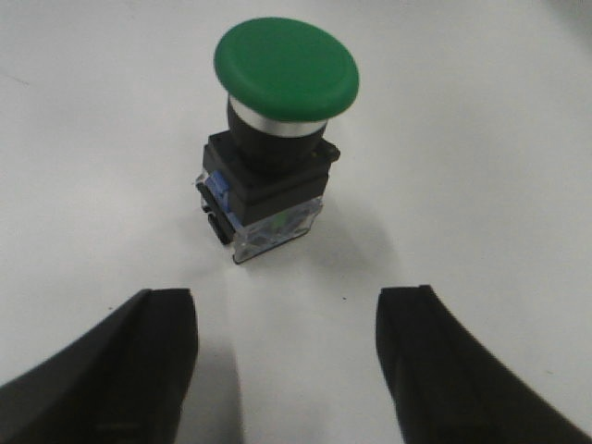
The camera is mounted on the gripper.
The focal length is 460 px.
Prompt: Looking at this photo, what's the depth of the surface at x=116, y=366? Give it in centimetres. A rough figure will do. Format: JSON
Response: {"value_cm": 9}

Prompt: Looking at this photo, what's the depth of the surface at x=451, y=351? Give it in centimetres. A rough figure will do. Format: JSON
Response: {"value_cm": 9}

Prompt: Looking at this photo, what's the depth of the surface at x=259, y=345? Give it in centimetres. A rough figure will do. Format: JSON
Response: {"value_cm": 15}

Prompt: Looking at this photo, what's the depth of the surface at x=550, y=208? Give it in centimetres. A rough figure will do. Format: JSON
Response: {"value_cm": 20}

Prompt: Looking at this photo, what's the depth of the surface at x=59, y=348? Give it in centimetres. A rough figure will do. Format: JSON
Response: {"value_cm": 14}

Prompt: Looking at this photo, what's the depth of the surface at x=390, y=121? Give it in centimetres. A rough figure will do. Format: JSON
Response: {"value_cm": 22}

